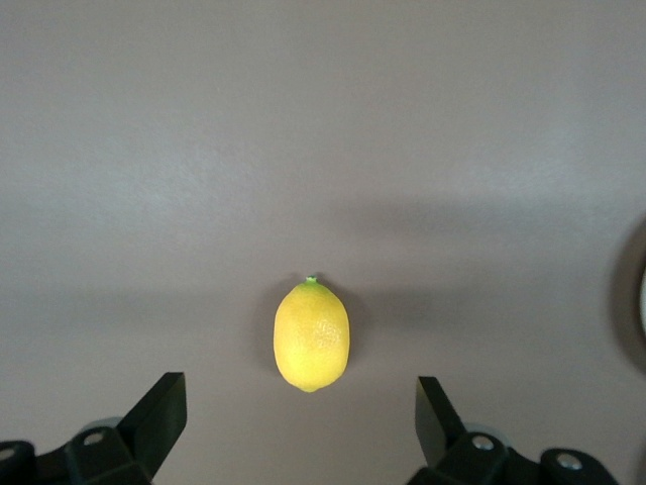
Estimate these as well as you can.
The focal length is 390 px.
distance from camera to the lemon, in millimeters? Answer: About 295 millimeters
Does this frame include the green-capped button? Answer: No
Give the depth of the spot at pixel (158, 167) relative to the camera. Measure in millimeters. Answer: About 331 millimeters
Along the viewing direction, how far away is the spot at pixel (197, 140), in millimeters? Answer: About 330 millimeters
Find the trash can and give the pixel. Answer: No trash can in view
